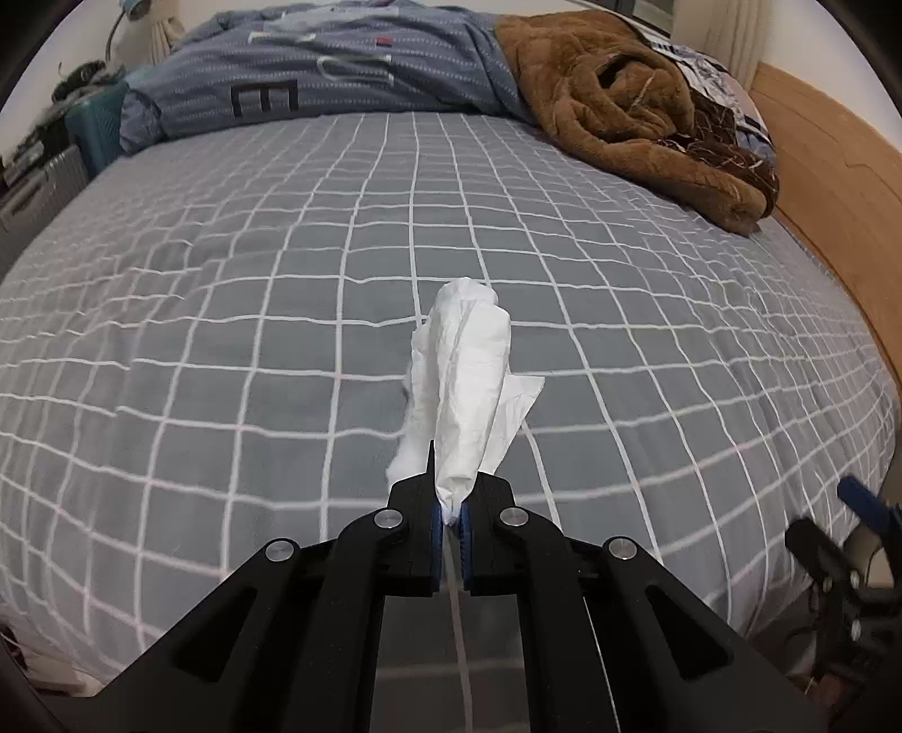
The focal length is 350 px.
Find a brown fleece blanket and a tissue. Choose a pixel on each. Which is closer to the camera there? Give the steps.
Brown fleece blanket: pixel (606, 95), depth ≈ 44.1 cm
Tissue: pixel (468, 403), depth ≈ 9.8 cm
Comparison: 9.8 < 44.1
Answer: tissue
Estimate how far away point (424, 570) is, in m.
0.061
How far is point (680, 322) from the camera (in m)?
0.239
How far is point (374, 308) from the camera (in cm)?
20.5
